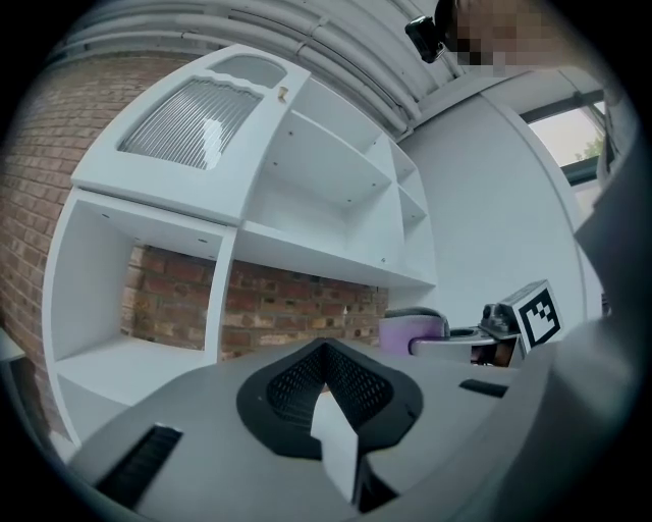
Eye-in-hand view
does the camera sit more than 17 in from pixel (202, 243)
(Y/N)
N
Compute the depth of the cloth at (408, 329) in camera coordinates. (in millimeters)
Depth: 181 mm.
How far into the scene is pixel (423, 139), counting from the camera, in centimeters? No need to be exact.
Around 102 cm.
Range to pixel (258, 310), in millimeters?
Its depth is about 468 mm.
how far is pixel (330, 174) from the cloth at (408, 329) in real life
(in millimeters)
~491 mm
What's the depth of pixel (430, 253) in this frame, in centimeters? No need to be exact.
The camera is 59 cm from pixel (430, 253).
